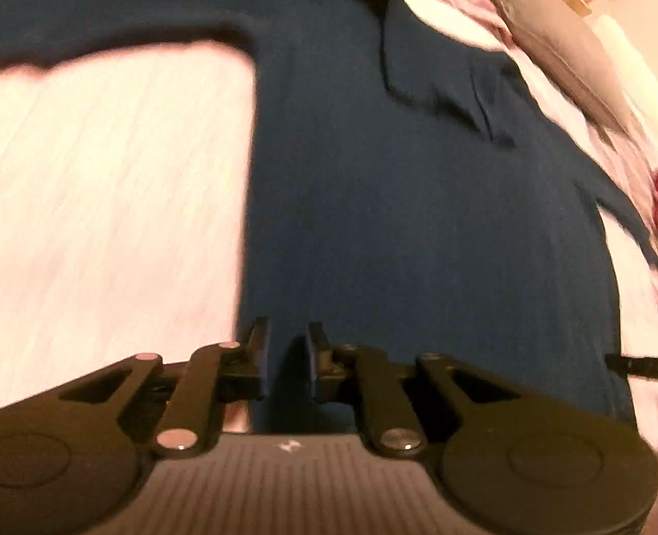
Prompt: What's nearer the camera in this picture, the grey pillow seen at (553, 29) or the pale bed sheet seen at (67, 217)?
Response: pale bed sheet

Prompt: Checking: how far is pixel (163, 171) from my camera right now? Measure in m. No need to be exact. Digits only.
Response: 0.19

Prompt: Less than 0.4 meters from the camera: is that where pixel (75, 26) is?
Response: Yes

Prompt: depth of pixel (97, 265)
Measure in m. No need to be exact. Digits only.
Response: 0.15

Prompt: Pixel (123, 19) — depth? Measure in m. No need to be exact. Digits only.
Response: 0.20

